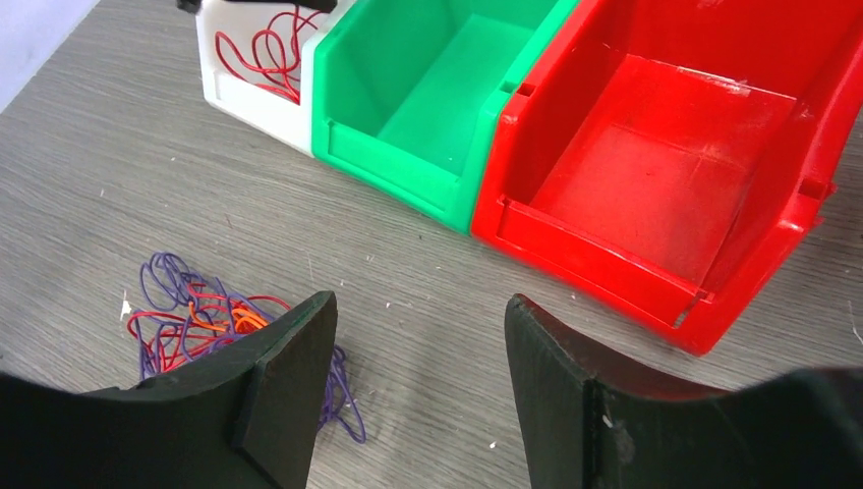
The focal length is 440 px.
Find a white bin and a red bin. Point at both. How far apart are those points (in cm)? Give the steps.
White bin: at (271, 112), depth ≈ 29.6 cm
Red bin: at (678, 116), depth ≈ 25.8 cm
Offset across the image ≈ 25.4 cm
Depth offset = 29.6 − 25.8 = 3.8 cm
Total distance = √(offset across the image² + depth offset²) = √(25.4² + 3.8²) = 25.7 cm
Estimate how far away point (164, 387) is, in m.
0.069
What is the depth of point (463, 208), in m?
0.227
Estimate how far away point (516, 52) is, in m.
0.311
